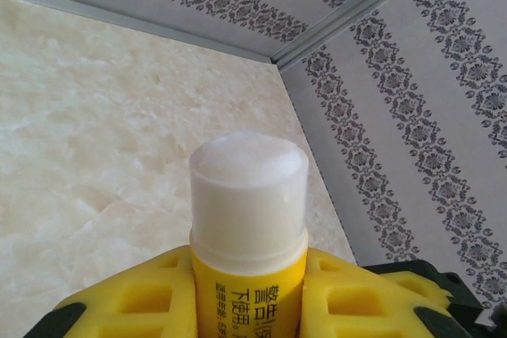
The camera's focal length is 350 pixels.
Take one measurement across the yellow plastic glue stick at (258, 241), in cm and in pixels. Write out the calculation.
True span ~ 2.5 cm
Edge pixels: (190, 241), (307, 241)
Span in pixels = 307 - 190 = 117 px
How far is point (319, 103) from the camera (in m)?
0.826
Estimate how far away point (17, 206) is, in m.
0.313
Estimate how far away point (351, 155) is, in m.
0.779
